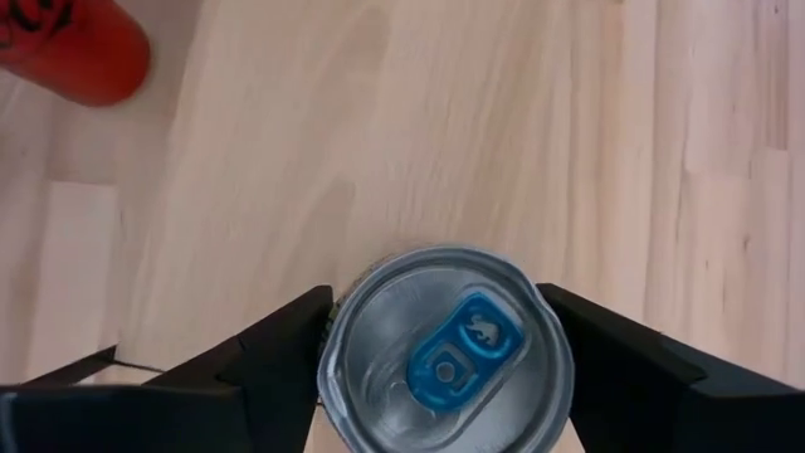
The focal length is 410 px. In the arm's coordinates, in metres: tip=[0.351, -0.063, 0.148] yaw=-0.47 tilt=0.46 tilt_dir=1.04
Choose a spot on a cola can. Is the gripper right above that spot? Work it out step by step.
Cola can: pixel (445, 376)
Spot straight below the gripper: (438, 298)
Gap right in the picture ≈ -0.003 m
Gap up in the picture ≈ -0.013 m
Picture right, in the arm's axes = (cos(yaw), sin(yaw)) = (cos(-0.47), sin(-0.47)) = (0.892, -0.453)
Picture up, in the arm's axes = (-sin(yaw), cos(yaw)) = (0.453, 0.892)
Move = gap right × picture right + gap up × picture up = -0.003 × (0.892, -0.453) + (-0.013) × (0.453, 0.892) = (-0.009, -0.010) m
Goal = tip + move = (0.351, -0.063) + (-0.009, -0.010) = (0.342, -0.073) m
Distance to move = √((-0.009)² + (-0.010)²) = 0.013 m
Lined up (within 0.02 m)? 0.013 < 0.02, so yes
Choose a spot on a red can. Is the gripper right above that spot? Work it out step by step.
Red can: pixel (73, 43)
Spot straight below the gripper: (438, 298)
Gap right in the picture ≈ -0.172 m
Gap up in the picture ≈ 0.119 m
Picture right, in the arm's axes = (cos(yaw), sin(yaw)) = (cos(-0.47), sin(-0.47)) = (0.892, -0.453)
Picture up, in the arm's axes = (-sin(yaw), cos(yaw)) = (0.453, 0.892)
Move = gap right × picture right + gap up × picture up = -0.172 × (0.892, -0.453) + 0.119 × (0.453, 0.892) = (-0.100, 0.184) m
Goal = tip + move = (0.351, -0.063) + (-0.100, 0.184) = (0.251, 0.121) m
Distance to move = √((-0.100)² + 0.184²) = 0.209 m
Lined up (within 0.02 m)? 0.209 ≥ 0.02, so no
